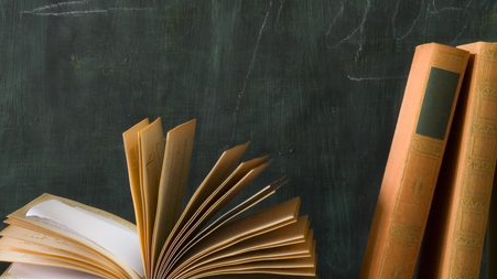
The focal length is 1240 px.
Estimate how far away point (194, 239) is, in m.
0.874
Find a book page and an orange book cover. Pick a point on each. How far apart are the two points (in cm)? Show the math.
Book page: at (150, 184), depth ~ 86.9 cm
Orange book cover: at (464, 194), depth ~ 87.3 cm
Offset across the image ~ 22.0 cm
Depth offset = 87.3 - 86.9 = 0.4 cm
Straight-line distance = sqrt(offset across the image**2 + depth offset**2) = sqrt(22.0**2 + 0.4**2) = 22.0 cm
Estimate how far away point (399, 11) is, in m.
1.051
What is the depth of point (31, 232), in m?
0.879
